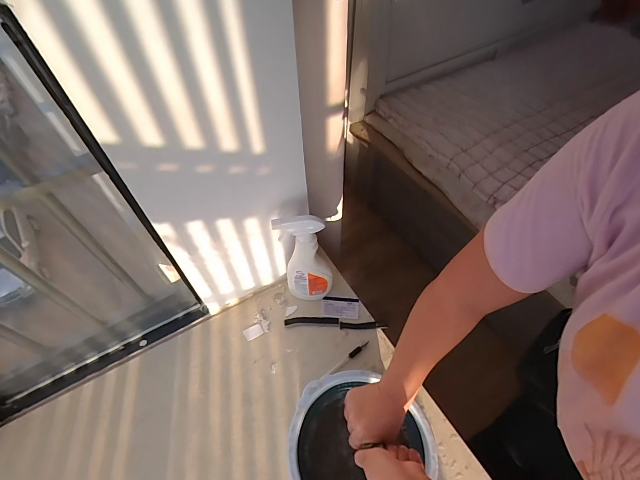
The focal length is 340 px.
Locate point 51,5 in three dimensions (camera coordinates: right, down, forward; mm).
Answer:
(-231, -201, 290)

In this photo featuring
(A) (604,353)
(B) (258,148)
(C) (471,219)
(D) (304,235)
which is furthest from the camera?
(C) (471,219)

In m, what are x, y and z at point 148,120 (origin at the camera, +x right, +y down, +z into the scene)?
(-0.203, -0.142, 0.400)

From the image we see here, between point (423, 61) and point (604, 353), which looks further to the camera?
point (423, 61)

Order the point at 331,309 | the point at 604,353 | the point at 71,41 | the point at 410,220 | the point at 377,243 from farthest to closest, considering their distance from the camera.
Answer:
the point at 377,243 → the point at 410,220 → the point at 331,309 → the point at 71,41 → the point at 604,353

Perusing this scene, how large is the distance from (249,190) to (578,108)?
149.0cm

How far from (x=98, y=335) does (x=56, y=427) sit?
175 mm

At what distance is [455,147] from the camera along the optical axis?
1.238 m

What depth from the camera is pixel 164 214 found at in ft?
1.651

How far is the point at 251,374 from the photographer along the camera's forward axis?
689mm

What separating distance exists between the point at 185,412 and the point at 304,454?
251 millimetres

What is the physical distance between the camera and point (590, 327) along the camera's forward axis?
0.265m

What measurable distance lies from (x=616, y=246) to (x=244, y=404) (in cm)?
63.4

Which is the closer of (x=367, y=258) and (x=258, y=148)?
(x=258, y=148)

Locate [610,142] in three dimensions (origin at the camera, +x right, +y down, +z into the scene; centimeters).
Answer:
(19.7, -6.6, 22.8)

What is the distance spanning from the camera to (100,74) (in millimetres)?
343

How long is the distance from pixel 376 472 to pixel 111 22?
58.0 cm

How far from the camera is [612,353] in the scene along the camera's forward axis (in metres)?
0.244

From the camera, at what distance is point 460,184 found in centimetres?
115.4

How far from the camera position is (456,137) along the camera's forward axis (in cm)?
127.1

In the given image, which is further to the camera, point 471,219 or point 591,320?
point 471,219

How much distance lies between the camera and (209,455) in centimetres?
61.1

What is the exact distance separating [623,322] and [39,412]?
0.900 m
